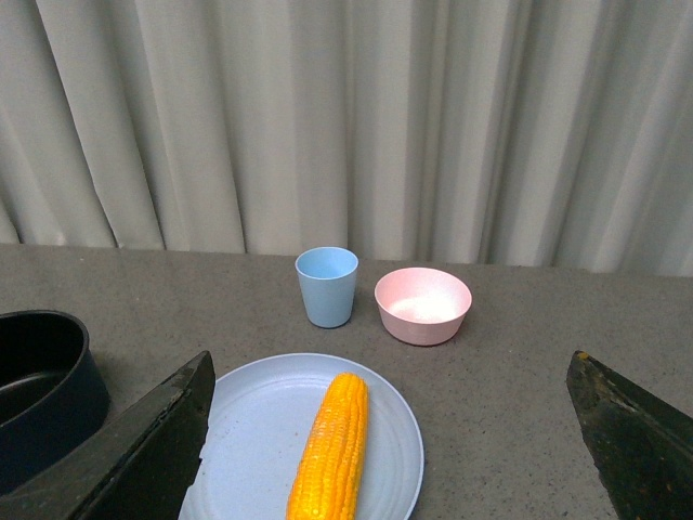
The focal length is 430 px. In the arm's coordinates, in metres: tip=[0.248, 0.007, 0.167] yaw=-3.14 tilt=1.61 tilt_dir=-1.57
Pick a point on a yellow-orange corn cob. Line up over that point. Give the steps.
Yellow-orange corn cob: at (328, 477)
Where the gripper would land: below the picture
Offset right in the picture ≈ -0.029 m
Offset up in the picture ≈ 0.130 m
Picture right, in the arm's axes = (cos(yaw), sin(yaw)) = (cos(-3.14), sin(-3.14)) = (-1.000, -0.002)
Picture up, in the arm's axes = (-sin(yaw), cos(yaw)) = (0.002, -1.000)
Move = offset right · picture right + offset up · picture up = -0.029 · (-1.000, -0.002) + 0.130 · (0.002, -1.000) = (0.029, -0.130) m
New position = tip + move = (0.248, 0.007) + (0.029, -0.130) = (0.277, -0.123) m
Distance to move = √(0.029² + (-0.130)²) = 0.133 m
Lined up to begin with (within 0.02 m)? 0.133 ≥ 0.02, so no
